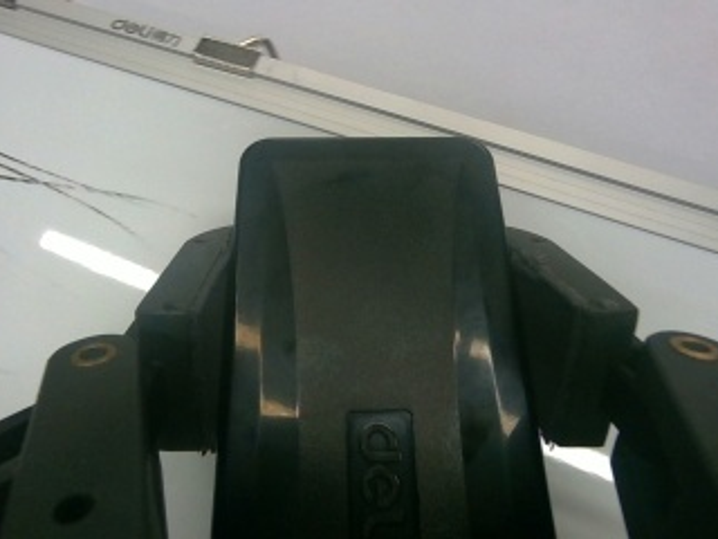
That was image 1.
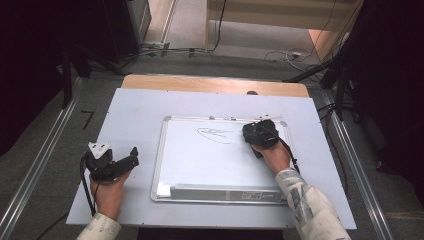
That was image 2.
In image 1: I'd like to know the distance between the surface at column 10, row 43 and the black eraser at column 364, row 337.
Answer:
About 5.6 inches.
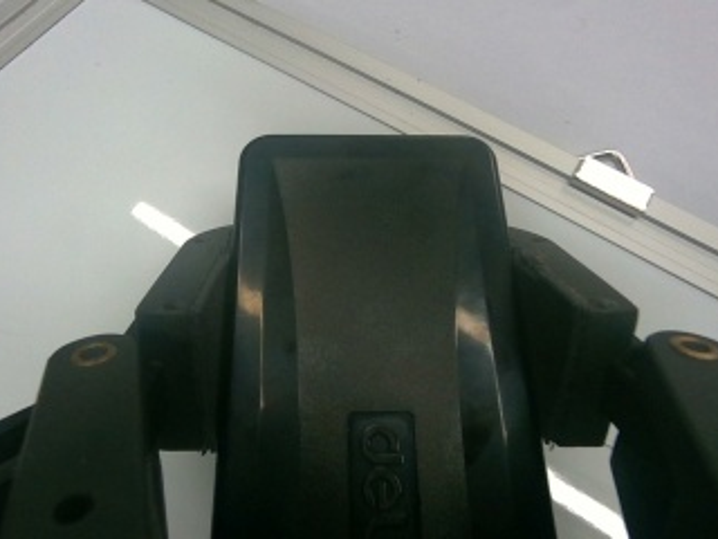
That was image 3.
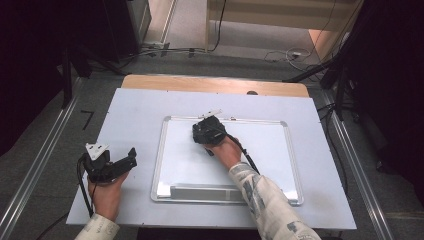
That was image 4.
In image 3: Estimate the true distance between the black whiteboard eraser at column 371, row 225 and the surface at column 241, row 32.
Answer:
Roughly 3.4 inches in a straight line.
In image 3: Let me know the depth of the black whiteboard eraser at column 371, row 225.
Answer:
3.3 inches, roughly.
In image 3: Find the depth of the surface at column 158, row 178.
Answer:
It's 4.7 inches away.
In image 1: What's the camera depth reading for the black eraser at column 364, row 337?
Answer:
The camera is 3.0 inches from the black eraser at column 364, row 337.
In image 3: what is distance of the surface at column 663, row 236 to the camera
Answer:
Depth: 4.7 inches.
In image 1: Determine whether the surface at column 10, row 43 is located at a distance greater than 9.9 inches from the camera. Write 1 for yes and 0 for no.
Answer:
0
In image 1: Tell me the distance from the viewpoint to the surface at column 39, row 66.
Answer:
5.3 inches.
